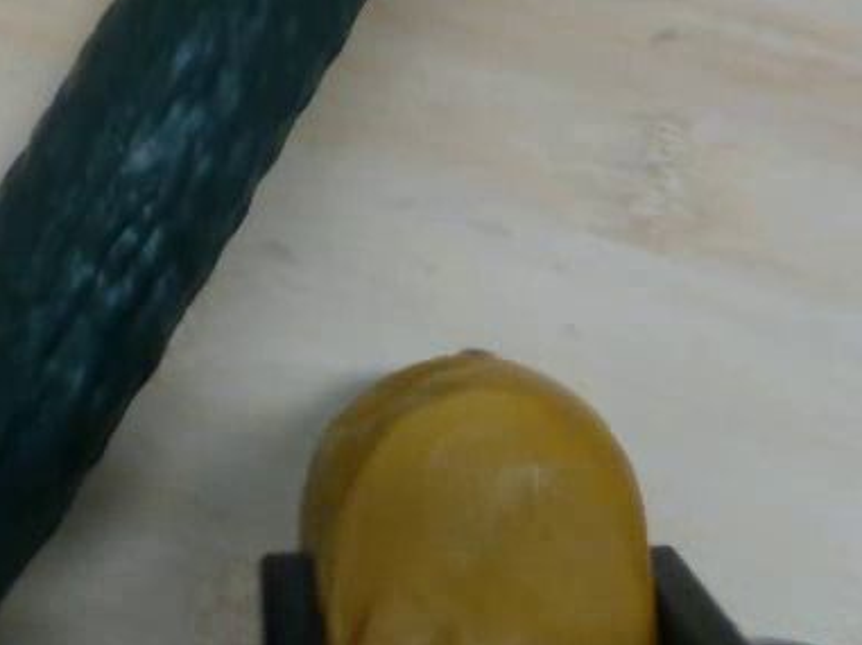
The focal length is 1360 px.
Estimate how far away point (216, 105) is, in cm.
20.9
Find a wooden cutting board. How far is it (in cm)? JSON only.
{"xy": [643, 161], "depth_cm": 23.3}
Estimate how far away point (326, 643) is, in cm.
16.3
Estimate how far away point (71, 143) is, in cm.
20.9
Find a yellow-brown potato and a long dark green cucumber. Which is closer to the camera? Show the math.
Yellow-brown potato: at (471, 501), depth ~ 16.9 cm
Long dark green cucumber: at (105, 229), depth ~ 20.6 cm
Depths: 16.9 < 20.6
Closer to the camera: yellow-brown potato
